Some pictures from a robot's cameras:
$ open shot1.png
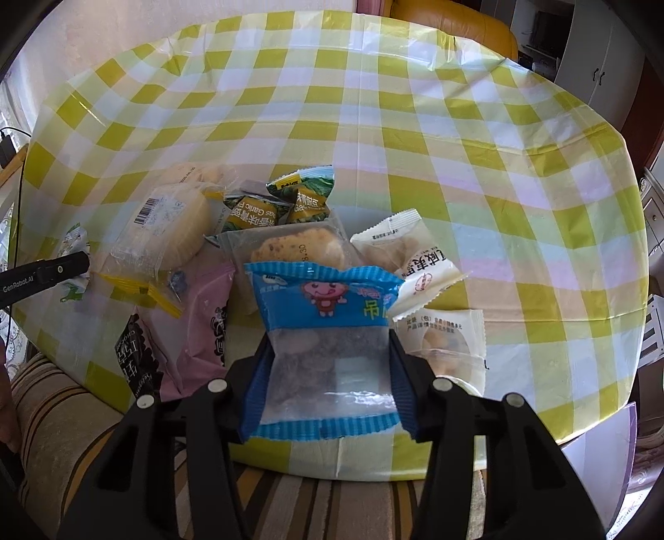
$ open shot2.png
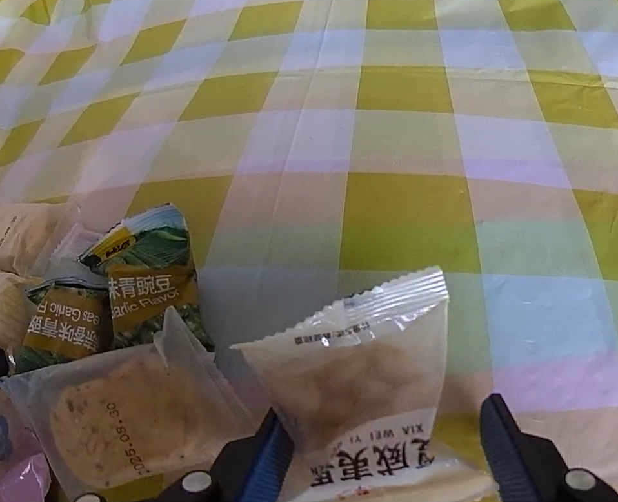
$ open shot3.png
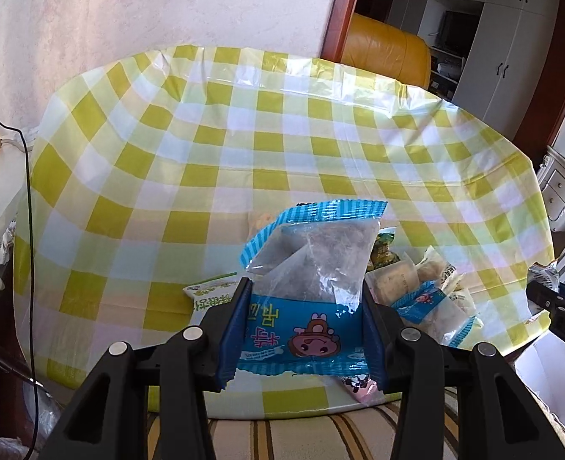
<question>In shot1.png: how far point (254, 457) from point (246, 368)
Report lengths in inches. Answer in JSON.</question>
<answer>{"result_in": 3.0}</answer>
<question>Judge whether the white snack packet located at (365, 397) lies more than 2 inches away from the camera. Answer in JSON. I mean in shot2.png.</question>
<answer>{"result": true}</answer>
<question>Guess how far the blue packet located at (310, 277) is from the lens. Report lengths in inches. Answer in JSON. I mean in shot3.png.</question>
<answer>{"result_in": 4.0}</answer>
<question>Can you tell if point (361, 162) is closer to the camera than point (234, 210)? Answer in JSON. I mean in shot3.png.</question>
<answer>{"result": false}</answer>
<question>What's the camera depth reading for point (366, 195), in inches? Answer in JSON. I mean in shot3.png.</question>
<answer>{"result_in": 16.6}</answer>
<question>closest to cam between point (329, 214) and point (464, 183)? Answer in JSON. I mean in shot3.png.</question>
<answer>{"result": "point (329, 214)"}</answer>
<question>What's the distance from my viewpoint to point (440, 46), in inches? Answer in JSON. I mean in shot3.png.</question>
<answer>{"result_in": 84.6}</answer>
